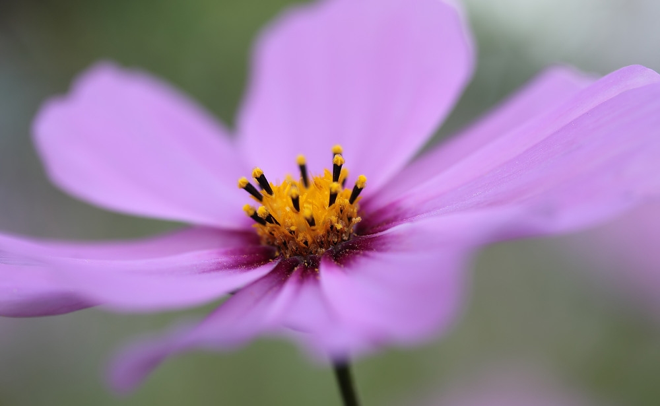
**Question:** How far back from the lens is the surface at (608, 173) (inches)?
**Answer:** 3.2

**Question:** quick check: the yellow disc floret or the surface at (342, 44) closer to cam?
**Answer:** yellow disc floret

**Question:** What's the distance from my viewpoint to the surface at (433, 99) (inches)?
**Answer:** 4.5

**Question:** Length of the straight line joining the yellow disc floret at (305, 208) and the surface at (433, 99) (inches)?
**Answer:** 0.9

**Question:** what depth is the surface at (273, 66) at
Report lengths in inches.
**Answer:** 5.1

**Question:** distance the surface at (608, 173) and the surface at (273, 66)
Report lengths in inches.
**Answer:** 2.3

